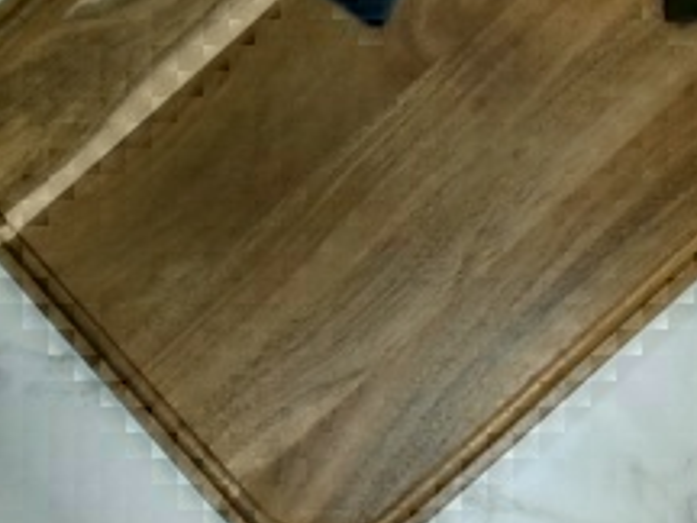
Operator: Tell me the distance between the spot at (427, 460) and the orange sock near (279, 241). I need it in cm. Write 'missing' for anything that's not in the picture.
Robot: missing
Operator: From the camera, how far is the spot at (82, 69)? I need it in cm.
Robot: 46.6
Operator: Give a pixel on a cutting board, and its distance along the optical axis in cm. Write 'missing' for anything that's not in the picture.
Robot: (411, 243), 45.0 cm
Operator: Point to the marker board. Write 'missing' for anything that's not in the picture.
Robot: missing
